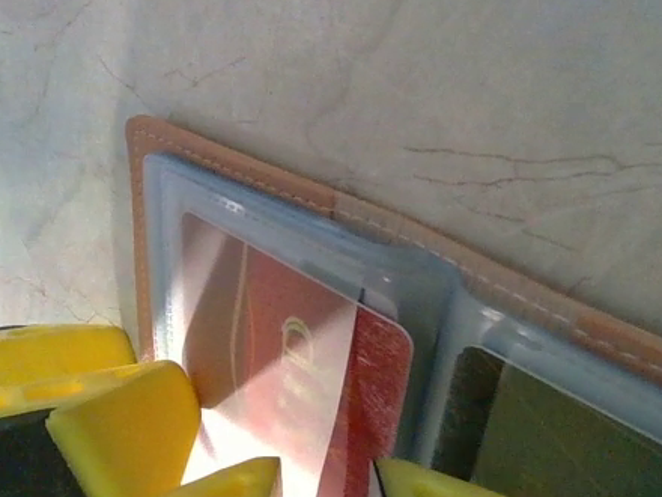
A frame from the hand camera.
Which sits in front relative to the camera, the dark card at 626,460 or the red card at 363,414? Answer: Looking at the dark card at 626,460 and the red card at 363,414, what sits nearer the lens is the dark card.
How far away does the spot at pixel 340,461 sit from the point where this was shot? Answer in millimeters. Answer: From the viewpoint of this photo, the spot at pixel 340,461 is 105 mm away.
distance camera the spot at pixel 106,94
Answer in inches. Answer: The spot at pixel 106,94 sits 6 in from the camera.
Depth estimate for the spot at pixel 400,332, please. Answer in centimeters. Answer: The distance between the lens and the spot at pixel 400,332 is 9 cm.
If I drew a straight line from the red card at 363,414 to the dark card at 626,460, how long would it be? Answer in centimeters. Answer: A straight line from the red card at 363,414 to the dark card at 626,460 would be 4 cm long.
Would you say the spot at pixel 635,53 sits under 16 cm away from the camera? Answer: yep
